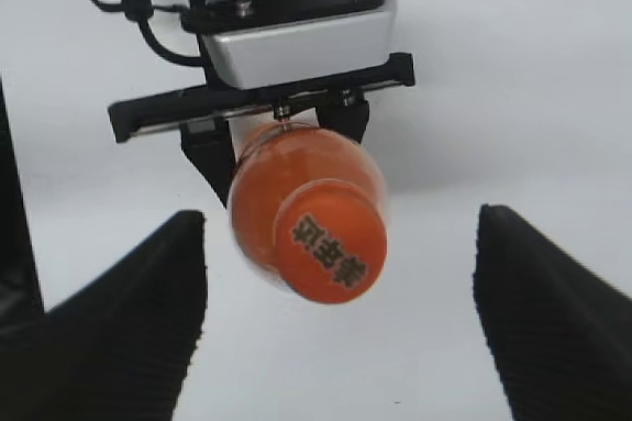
<question>How far must the jaws travel forward to reach the level of the orange cap at x=329, y=243 in cm? No need to be exact. Don't use digits.</question>
<answer>two centimetres</answer>
